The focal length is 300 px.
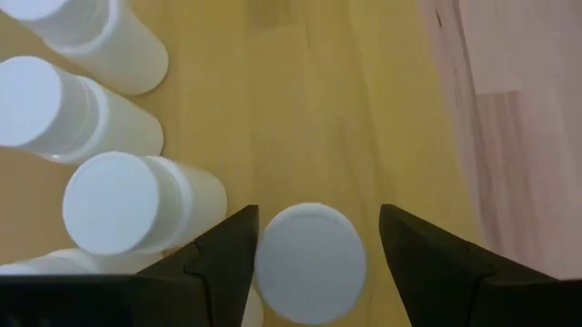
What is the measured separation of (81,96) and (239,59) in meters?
0.093

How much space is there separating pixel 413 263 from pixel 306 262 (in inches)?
1.24

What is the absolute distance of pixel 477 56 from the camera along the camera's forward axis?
0.171 metres

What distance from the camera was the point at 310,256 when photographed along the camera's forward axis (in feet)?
0.306

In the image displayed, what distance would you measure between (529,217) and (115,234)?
0.637 ft

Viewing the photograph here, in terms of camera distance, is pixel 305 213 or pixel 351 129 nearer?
pixel 305 213

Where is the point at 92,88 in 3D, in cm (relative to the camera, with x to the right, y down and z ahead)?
(-8.6, -3.3, 12.4)

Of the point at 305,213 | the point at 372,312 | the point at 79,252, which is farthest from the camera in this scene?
the point at 372,312

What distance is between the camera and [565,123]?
161 millimetres

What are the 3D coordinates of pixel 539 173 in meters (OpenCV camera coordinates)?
(0.134, 0.005, 0.158)

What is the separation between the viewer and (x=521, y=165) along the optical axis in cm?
16.0

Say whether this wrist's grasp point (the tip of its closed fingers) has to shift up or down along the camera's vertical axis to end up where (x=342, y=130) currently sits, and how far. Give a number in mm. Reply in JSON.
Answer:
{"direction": "up", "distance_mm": 39}

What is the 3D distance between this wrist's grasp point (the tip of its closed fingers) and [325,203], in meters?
0.056

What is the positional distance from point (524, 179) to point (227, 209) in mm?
164

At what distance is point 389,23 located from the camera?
0.179m

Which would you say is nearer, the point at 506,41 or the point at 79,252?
the point at 79,252

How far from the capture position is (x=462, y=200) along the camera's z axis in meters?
0.159

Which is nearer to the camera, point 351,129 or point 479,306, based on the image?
point 479,306

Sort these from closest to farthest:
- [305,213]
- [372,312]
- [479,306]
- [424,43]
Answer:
[479,306], [305,213], [372,312], [424,43]

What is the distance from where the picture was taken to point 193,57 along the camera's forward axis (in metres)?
0.186

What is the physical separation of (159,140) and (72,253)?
0.074 meters

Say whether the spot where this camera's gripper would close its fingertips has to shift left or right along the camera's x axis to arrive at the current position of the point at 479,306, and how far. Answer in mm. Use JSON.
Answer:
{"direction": "right", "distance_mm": 26}

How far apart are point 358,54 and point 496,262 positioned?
5.68 inches

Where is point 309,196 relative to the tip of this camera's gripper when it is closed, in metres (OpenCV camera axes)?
(-0.002, -0.001, 0.057)

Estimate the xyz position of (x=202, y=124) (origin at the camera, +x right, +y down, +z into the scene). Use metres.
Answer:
(-0.055, -0.024, 0.178)

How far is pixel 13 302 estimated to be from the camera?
0.117 ft

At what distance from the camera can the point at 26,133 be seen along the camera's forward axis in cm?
10.6
